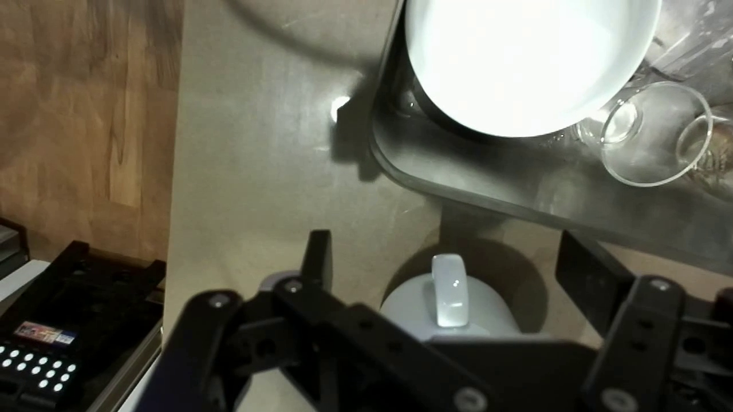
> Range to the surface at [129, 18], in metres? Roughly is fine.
1.09 metres
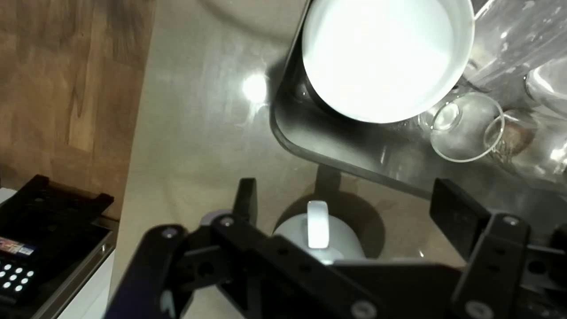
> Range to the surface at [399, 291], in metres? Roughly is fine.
0.08 metres
